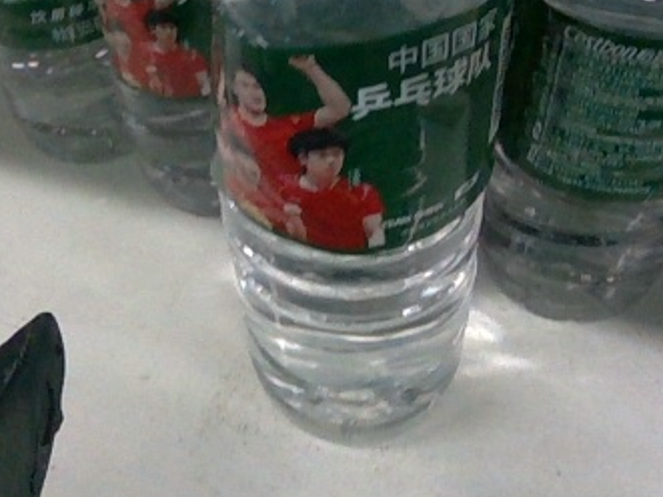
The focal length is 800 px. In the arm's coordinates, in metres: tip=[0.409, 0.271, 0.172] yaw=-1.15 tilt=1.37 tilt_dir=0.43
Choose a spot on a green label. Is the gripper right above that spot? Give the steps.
Green label: at (613, 115)
Spot straight below the gripper: below the picture
Gap right in the picture ≈ 0.059 m
Gap up in the picture ≈ 0.091 m
Picture right, in the arm's axes = (cos(yaw), sin(yaw)) = (cos(-1.15), sin(-1.15)) = (0.408, -0.913)
Picture up, in the arm's axes = (-sin(yaw), cos(yaw)) = (0.913, 0.408)
Move = gap right × picture right + gap up × picture up = 0.059 × (0.408, -0.913) + 0.091 × (0.913, 0.408) = (0.107, -0.017) m
Target = tip + move = (0.409, 0.271) + (0.107, -0.017) = (0.516, 0.254) m
Length of the move = √(0.107² + (-0.017)²) = 0.108 m
Lined up (within 0.02 m)? 0.108 ≥ 0.02, so no
